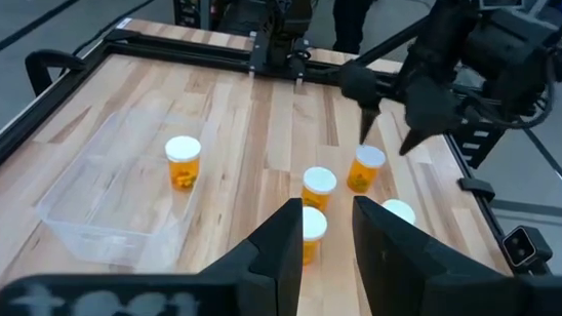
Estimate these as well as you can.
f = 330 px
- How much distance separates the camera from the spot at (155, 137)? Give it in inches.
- Maybe 22 inches.
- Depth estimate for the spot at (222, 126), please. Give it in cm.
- It's 60 centimetres away.
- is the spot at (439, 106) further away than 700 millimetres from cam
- no
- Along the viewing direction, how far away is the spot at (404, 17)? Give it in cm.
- It's roughly 356 centimetres from the lens.
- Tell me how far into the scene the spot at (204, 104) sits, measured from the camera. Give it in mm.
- The camera is 646 millimetres from the spot at (204, 104).
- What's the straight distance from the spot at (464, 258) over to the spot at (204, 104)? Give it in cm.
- They're about 62 centimetres apart.
